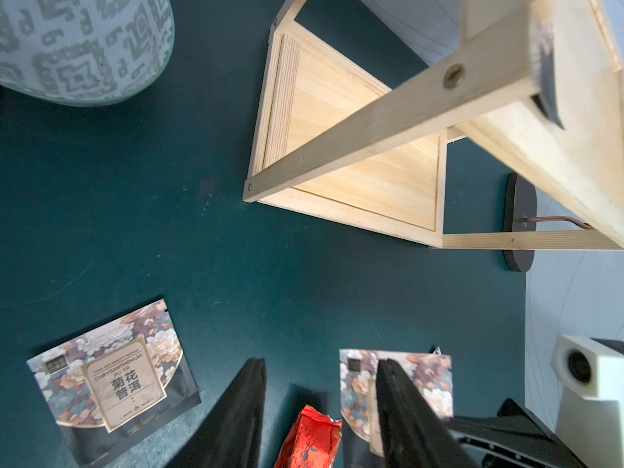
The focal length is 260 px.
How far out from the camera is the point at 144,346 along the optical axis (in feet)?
0.681

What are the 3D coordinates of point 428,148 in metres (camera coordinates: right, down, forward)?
(0.173, -0.119, 0.377)

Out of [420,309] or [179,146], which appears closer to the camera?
[179,146]

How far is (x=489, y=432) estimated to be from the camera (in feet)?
0.635

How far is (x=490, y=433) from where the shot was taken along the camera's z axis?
19.3 cm

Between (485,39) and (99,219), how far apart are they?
24.4 cm

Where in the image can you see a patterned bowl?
(62, 48)

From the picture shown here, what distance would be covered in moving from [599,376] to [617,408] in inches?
0.64

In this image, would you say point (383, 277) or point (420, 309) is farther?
point (420, 309)

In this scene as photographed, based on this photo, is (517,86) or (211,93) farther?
(211,93)

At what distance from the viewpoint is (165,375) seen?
215 millimetres

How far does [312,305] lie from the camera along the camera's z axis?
28.9 cm

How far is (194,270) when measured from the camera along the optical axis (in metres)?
0.230

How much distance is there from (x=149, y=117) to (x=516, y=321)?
2.337ft

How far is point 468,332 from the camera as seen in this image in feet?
1.475

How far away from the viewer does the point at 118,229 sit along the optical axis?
0.668 feet

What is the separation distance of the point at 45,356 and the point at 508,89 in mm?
276

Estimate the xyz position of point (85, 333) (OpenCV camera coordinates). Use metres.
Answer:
(-0.157, 0.065, 0.192)
